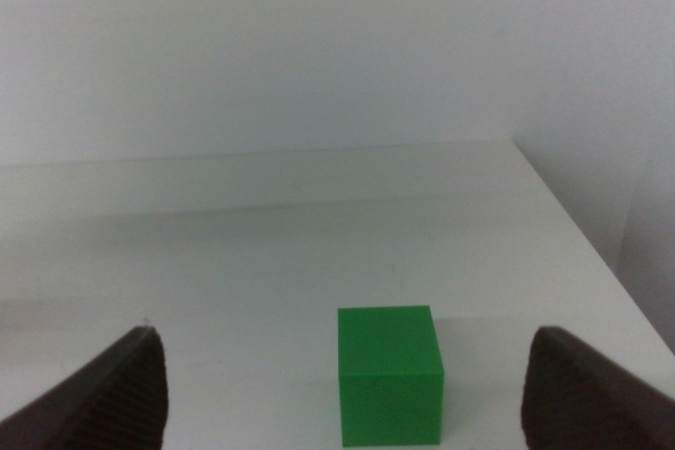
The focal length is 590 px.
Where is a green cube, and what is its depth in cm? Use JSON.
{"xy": [388, 374], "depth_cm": 28.5}
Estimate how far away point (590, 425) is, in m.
0.093
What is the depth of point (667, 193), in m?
0.614
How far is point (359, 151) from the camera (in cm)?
64.2
